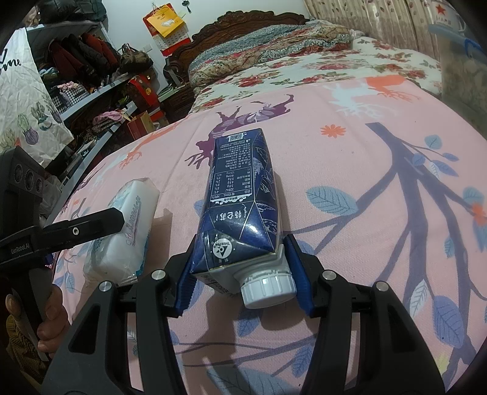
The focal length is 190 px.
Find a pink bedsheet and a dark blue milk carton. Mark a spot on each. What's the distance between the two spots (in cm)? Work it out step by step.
Pink bedsheet: at (381, 177), depth ≈ 13.5 cm
Dark blue milk carton: at (237, 255), depth ≈ 8.2 cm
Difference in the image plane ≈ 13.4 cm
Depth difference = 13.5 - 8.2 = 5.3 cm
Total distance = √(difference in the image plane² + depth difference²) = √(13.4² + 5.3²) = 14.4 cm
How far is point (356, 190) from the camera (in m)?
0.138
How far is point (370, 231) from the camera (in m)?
0.111
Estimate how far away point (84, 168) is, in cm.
86.7
